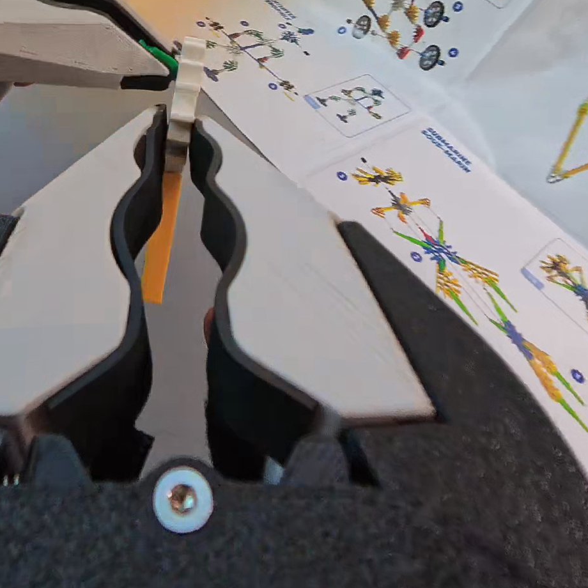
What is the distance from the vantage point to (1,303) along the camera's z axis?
0.073m

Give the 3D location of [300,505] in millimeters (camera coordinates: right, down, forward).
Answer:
(-1, 20, 59)

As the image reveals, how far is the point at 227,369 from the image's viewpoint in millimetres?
76

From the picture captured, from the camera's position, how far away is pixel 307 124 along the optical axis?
1.075 feet

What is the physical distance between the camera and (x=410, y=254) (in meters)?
0.303

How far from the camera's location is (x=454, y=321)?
0.086 meters

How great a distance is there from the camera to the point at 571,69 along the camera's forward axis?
33.7 centimetres

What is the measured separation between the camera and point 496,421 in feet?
0.247

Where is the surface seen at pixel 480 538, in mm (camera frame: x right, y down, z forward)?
(17, 23, 65)

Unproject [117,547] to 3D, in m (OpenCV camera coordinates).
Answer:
(-0.017, 0.023, 0.053)

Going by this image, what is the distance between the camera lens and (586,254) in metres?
0.358

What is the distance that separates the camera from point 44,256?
0.265 feet
